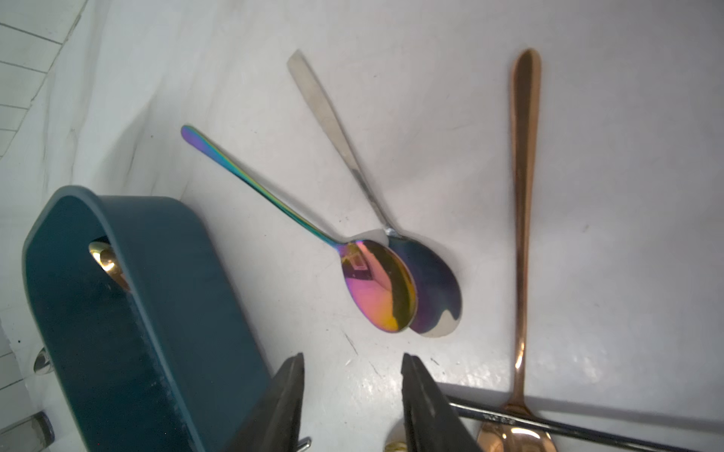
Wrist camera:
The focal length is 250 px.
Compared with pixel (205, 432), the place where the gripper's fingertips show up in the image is higher.
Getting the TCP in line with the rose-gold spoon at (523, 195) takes 78 millimeters to the right and 48 millimeters up.
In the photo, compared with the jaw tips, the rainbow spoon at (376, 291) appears higher.
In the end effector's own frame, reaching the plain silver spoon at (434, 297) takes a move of 40 millimeters to the right, 2 millimeters up and 36 millimeters forward.
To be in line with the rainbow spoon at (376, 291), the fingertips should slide 12 millimeters to the right.
